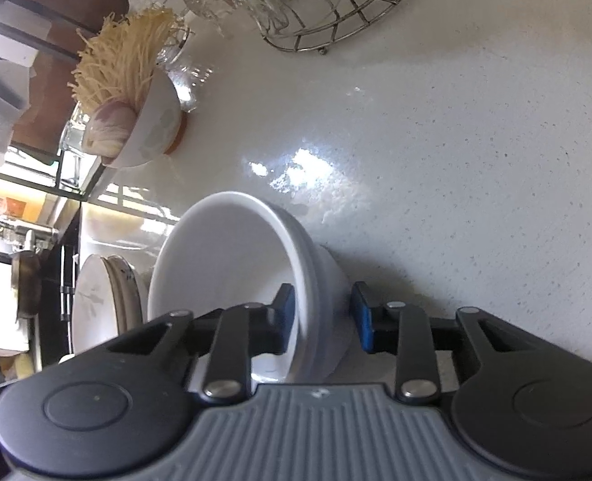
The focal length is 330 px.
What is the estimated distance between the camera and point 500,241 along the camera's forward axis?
0.133 metres

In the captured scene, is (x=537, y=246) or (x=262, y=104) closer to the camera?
(x=537, y=246)

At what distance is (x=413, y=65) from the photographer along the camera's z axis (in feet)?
0.565

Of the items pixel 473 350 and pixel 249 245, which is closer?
pixel 473 350

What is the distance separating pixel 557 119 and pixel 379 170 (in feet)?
0.338

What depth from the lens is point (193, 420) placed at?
0.052 meters

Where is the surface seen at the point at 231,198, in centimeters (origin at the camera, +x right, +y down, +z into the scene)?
(-2.8, -1.8, 14.2)

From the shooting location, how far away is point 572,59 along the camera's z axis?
0.109 metres

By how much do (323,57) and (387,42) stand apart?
5.3 cm

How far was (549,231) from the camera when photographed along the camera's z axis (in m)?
0.118

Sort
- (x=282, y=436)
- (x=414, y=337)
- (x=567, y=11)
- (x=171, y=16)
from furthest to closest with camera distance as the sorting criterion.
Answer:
(x=171, y=16)
(x=567, y=11)
(x=414, y=337)
(x=282, y=436)

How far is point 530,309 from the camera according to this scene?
0.391 feet

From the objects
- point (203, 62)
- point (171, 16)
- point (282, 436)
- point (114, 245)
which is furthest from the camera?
point (114, 245)

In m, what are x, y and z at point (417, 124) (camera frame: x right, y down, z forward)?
(0.067, -0.063, 0.167)

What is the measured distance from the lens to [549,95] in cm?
12.0

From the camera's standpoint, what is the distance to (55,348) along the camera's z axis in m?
0.900

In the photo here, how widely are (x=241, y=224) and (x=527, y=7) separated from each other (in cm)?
21.0

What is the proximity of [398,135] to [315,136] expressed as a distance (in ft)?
0.195

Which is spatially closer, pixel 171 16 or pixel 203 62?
pixel 171 16

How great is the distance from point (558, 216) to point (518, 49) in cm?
9.6

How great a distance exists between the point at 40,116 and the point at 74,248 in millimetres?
410

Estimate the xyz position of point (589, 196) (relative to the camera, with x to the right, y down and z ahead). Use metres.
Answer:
(0.131, -0.016, 0.106)

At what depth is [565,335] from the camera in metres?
0.106
